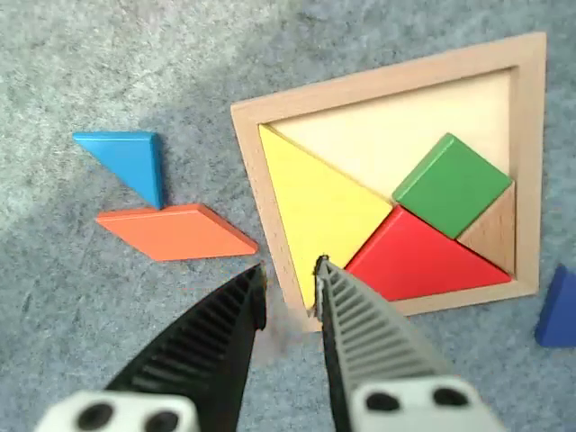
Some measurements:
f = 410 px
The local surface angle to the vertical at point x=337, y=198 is 89 deg.
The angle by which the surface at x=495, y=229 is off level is 3 deg.
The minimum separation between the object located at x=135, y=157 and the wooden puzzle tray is 0.033 m.
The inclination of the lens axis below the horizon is 66 deg.
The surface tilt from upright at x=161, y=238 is 85 deg.
